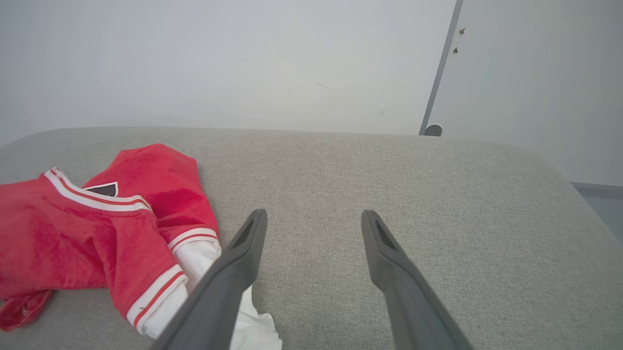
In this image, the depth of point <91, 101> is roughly 0.634 metres.
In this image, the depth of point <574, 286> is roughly 0.215 metres.
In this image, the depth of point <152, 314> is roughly 0.173 metres.
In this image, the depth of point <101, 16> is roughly 0.491 metres.
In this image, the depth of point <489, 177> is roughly 0.328 metres.
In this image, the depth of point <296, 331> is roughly 0.194 metres.
